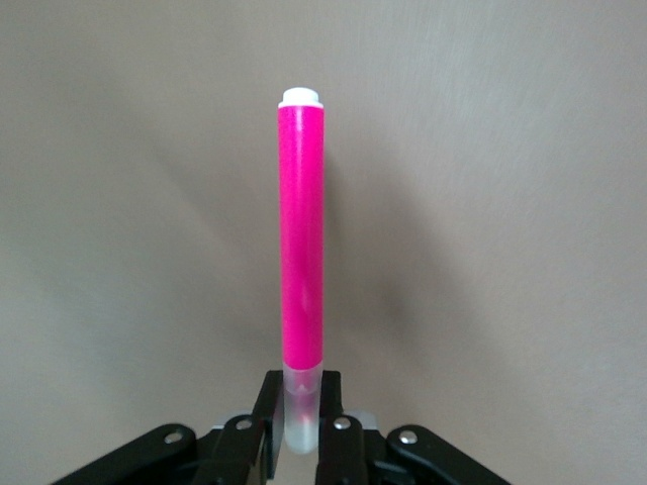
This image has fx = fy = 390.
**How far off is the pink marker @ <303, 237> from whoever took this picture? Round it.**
The camera is 13 cm from the pink marker @ <303, 237>.

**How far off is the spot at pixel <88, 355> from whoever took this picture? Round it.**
The camera is 28 cm from the spot at pixel <88, 355>.

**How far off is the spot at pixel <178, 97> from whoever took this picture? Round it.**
The camera is 22 cm from the spot at pixel <178, 97>.

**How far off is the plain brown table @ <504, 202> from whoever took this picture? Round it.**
The camera is 20 cm from the plain brown table @ <504, 202>.

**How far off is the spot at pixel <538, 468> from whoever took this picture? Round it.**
The camera is 24 cm from the spot at pixel <538, 468>.

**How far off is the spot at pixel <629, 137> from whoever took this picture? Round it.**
The camera is 19 cm from the spot at pixel <629, 137>.

